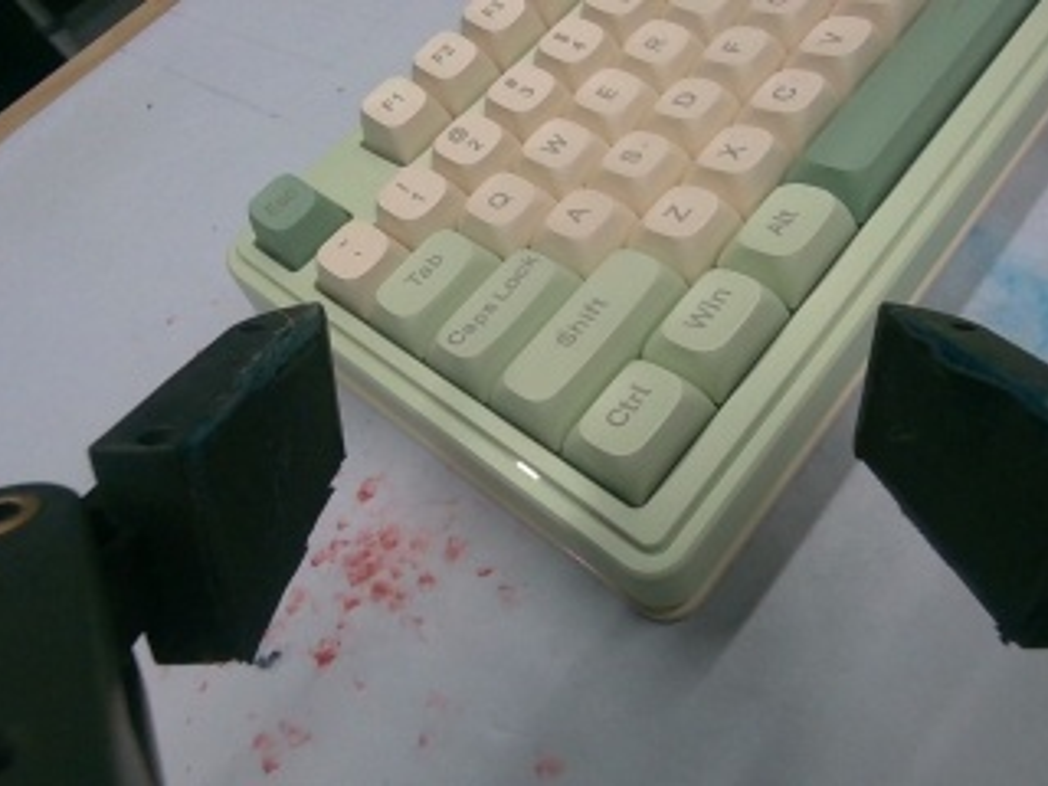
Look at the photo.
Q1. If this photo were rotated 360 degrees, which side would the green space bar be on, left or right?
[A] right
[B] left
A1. A

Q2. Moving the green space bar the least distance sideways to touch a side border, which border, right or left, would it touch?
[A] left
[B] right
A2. B

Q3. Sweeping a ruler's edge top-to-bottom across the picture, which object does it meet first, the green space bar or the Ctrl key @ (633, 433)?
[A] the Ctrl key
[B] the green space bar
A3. B

